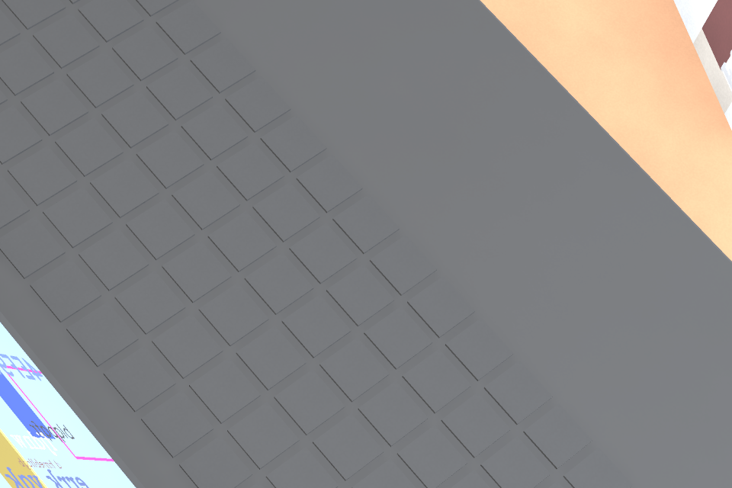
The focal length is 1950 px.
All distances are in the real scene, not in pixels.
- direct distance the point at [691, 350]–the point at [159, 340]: 7.0 inches
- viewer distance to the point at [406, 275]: 25.3 inches
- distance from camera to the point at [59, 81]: 25.8 inches
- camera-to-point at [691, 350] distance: 25.6 inches
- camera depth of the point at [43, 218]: 24.8 inches
